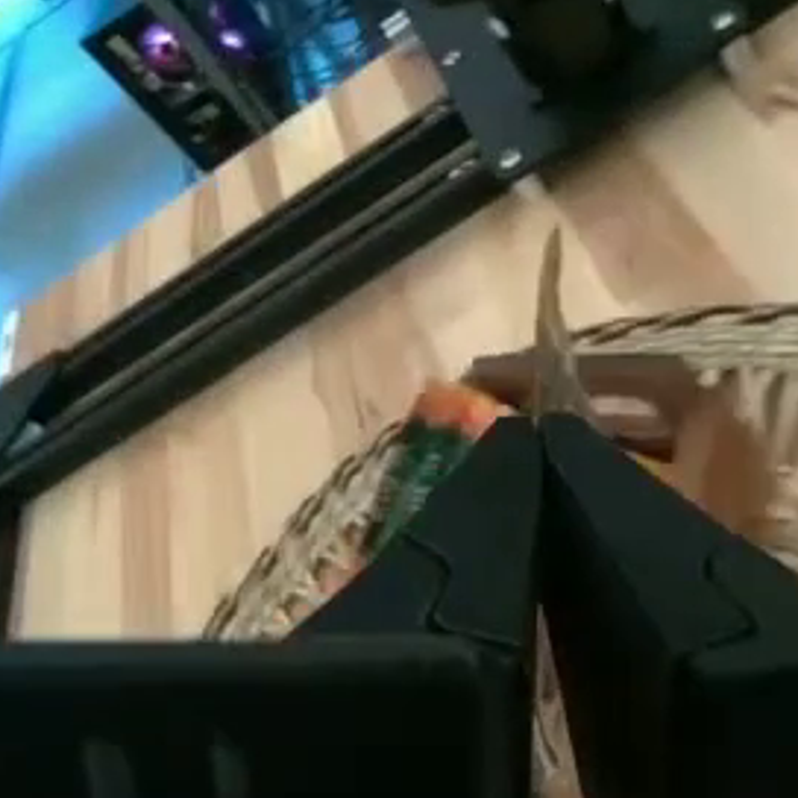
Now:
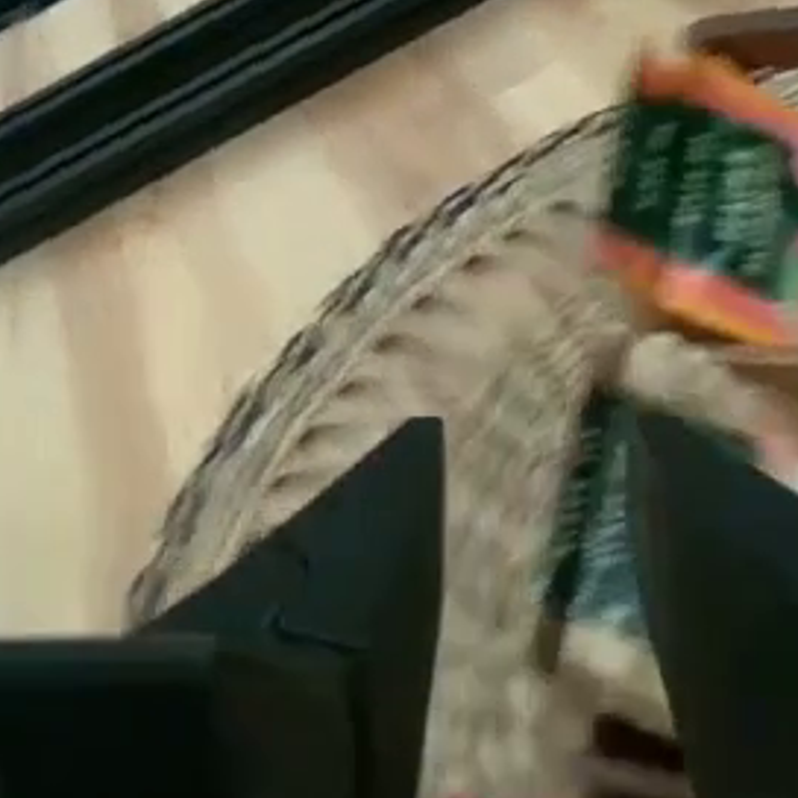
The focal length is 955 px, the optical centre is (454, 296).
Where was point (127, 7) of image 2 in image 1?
[200, 222]
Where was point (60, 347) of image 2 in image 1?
[118, 540]
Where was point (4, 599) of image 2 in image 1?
hidden
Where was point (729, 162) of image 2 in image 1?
hidden
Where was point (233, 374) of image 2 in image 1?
[221, 578]
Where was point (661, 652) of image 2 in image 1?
on the gripper
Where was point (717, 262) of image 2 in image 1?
hidden
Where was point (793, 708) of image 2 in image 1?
on the gripper
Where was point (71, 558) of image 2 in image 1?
hidden
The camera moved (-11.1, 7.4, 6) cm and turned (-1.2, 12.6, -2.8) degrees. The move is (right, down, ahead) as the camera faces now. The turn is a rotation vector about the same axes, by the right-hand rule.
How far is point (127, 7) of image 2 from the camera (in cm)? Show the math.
In image 1: (200, 222)
Lens distortion: small
With the camera's turn undone = (200, 222) rotated by (1.2, -12.6, 2.8) degrees = (-39, 175)
Parallax in y = 175 − 7 = 168 px
Pixels from centre = 175 − 296 = -121 px
Depth = (focal length × move down − pixels from centre × move ahead) ÷ parallax = (955 × 7.4 − (-121) × 6) ÷ 168 = (7067 − (-726)) ÷ 168 = 7793 ÷ 168 = 46.4 cm
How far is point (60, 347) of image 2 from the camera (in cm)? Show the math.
In image 1: (118, 540)
Lens distortion: small
With the camera's turn undone = (118, 540) rotated by (1.2, -12.6, 2.8) degrees = (-153, 521)
Parallax in x = -153 − 60 = -213 px
Pixels from centre = -153 − 454 = -607 px
Depth = (focal length × move right − pixels from centre × move ahead) ÷ parallax = (955 × (-11.1) − (-607) × 6) ÷ (-213) = (-10600.5 − (-3642)) ÷ (-213) = -6958.5 ÷ (-213) = 32.7 cm
